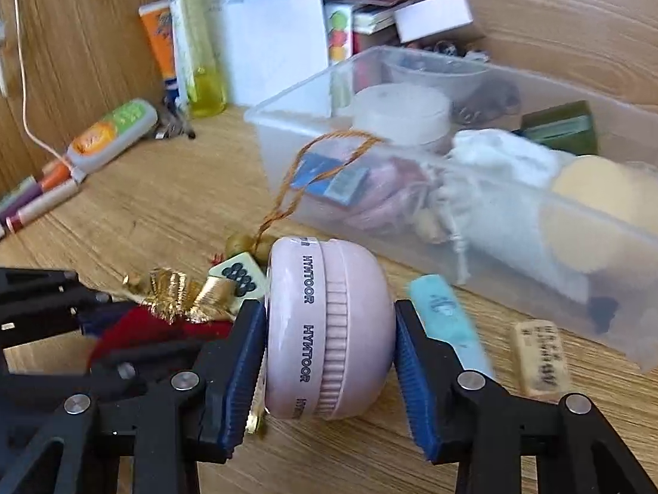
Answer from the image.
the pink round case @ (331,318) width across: 3.4 centimeters
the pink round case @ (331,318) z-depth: 9.3 centimeters
